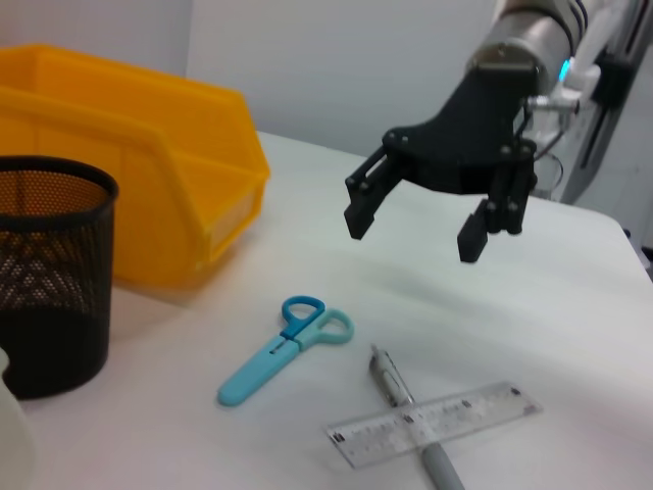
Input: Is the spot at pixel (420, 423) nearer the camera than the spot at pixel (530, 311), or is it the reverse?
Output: The spot at pixel (420, 423)
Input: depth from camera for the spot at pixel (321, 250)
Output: 0.545 meters
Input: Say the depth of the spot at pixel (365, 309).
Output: 0.465 meters
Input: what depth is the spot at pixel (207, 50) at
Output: 0.856 meters
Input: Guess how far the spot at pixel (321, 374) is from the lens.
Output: 0.386 meters
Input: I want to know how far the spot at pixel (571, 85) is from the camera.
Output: 1.728 meters
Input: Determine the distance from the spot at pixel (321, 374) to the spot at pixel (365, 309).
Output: 0.092 meters
